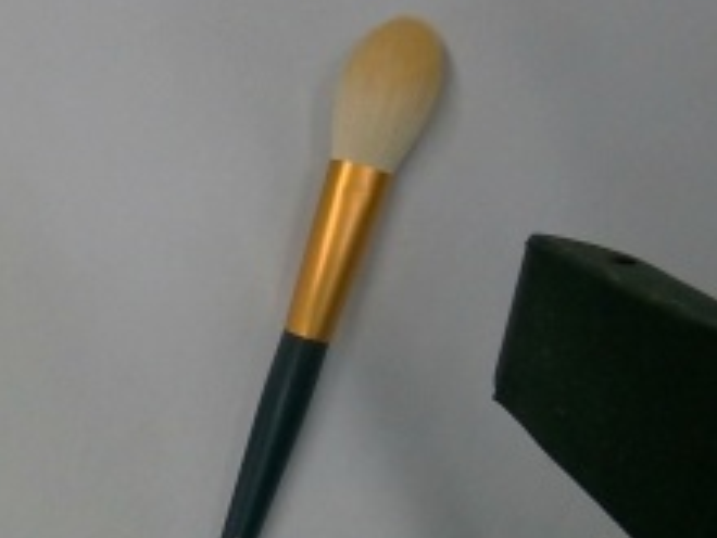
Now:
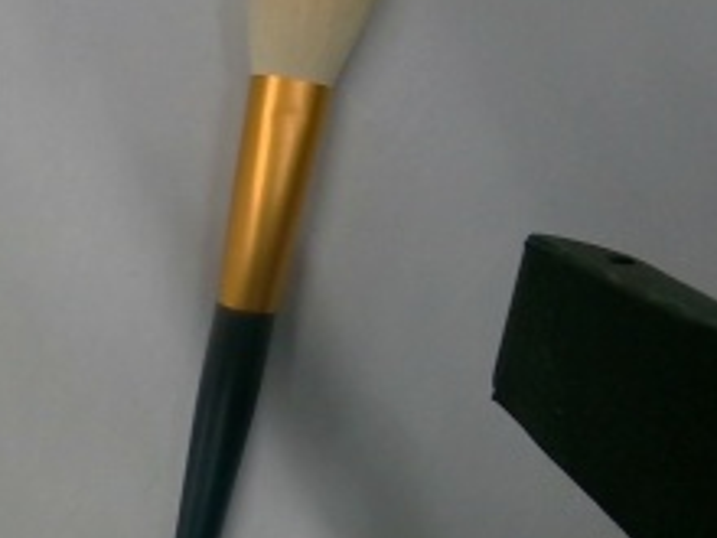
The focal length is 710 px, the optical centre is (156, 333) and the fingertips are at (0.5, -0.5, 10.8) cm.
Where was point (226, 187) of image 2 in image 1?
[301, 243]
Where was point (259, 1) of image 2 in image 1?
[341, 106]
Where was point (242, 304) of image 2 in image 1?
[305, 332]
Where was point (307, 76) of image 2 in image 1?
[374, 164]
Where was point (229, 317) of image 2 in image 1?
[292, 343]
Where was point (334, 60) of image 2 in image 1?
[395, 155]
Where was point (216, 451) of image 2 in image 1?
[268, 450]
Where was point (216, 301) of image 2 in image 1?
[283, 329]
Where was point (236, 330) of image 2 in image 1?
[296, 353]
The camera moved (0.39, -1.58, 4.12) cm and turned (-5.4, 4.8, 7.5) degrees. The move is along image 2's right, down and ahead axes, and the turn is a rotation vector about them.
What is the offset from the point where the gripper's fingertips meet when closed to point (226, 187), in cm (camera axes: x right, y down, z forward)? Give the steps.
Same point in image 1: (301, 243)
Lens distortion: small
Without the rotation = (301, 243) rotated by (5.4, -4.8, -7.5) degrees = (225, 161)
Shift in y = 161 - 187 = -26 px
Pixels from centre = 161 - 333 = -172 px
Depth = (focal length * move down - pixels from centre * move ahead) / shift = (710 * (-1.58) - (-172) * 4.12) / (-26) = (-1121.8 - (-708.64)) / (-26) = -413.16 / (-26) = 15.9 cm
Right of the camera = (x - centre x) * depth / focal length = (226 - 156) * 15.9 / 710 = 1.6 cm
Down from the camera = (y - centre y) * depth / focal length = (187 - 333) * 15.9 / 710 = -3.3 cm
From the fingertips = (right, down, depth) - fingertips = (1.6, -3.3, 15.9) - (0.5, -0.5, 10.8) = (1.1, -2.8, 5.1) cm
Between the fingers? no
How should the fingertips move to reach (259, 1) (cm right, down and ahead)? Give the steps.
Same point in image 1: (341, 106)
Lens distortion: small
Without the rotation = (341, 106) rotated by (5.4, -4.8, -7.5) degrees = (248, 15)
Shift in y = 15 - 1 = 14 px
Pixels from centre = 15 - 333 = -318 px
Depth = (focal length * move down - pixels from centre * move ahead) / shift = (710 * (-1.58) - (-318) * 4.12) / 14 = (-1121.8 - (-1310.16)) / 14 = 188.36 / 14 = 13.5 cm
Right of the camera = (x - centre x) * depth / focal length = (259 - 156) * 13.5 / 710 = 2.0 cm
Down from the camera = (y - centre y) * depth / focal length = (1 - 333) * 13.5 / 710 = -6.3 cm
From the fingertips = (right, down, depth) - fingertips = (2.0, -6.3, 13.5) - (0.5, -0.5, 10.8) = (1.5, -5.8, 2.7) cm
Between the fingers? no
